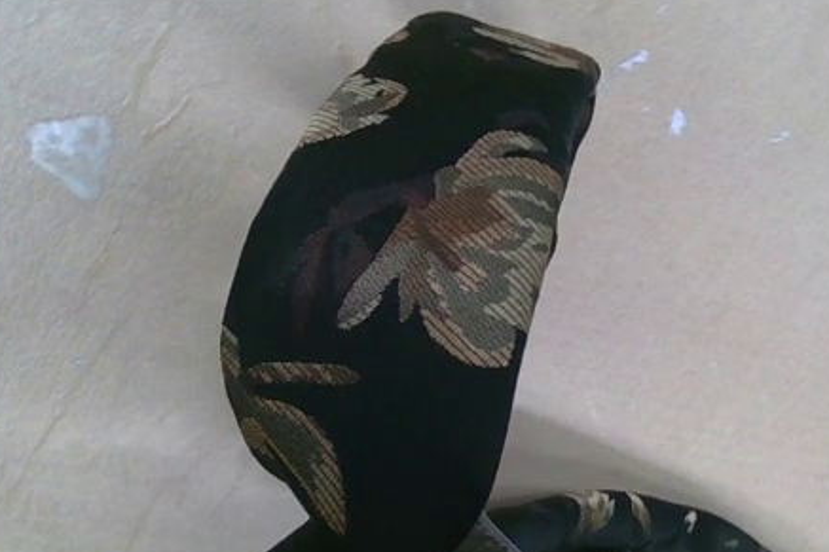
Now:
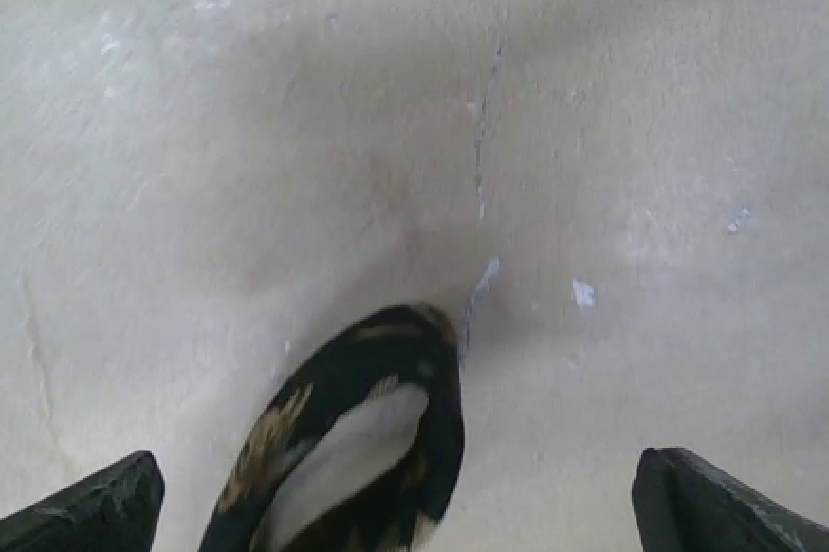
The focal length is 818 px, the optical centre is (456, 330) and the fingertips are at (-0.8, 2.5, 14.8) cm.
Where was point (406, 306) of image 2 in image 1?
[574, 40]
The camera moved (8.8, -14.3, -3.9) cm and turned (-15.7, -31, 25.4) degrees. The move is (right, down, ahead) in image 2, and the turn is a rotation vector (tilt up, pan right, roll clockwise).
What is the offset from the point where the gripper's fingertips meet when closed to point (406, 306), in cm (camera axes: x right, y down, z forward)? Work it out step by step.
Same point in image 1: (574, 40)
Lens distortion: small
Corrected for the turn = (574, 40) rotated by (15.7, 31, -25.4) degrees = (897, -514)
Shift in y = -514 − 306 = -820 px
Pixels from centre = -514 − 330 = -844 px
Depth = (focal length × move down − pixels from centre × move ahead) / shift = (818 × (-14.3) − (-844) × (-3.9)) / (-820) = (-11697.4 − 3291.6) / (-820) = -14989 / (-820) = 18.3 cm
Right of the camera = (x − centre x) × depth / focal length = (406 − 456) × 18.3 / 818 = -1.1 cm
Down from the camera = (y − centre y) × depth / focal length = (306 − 330) × 18.3 / 818 = -0.5 cm
From the fingertips = (right, down, depth) − fingertips = (-1.1, -0.5, 18.3) − (-0.8, 2.5, 14.8) = (-0.3, -3.0, 3.5) cm
Between the fingers? no
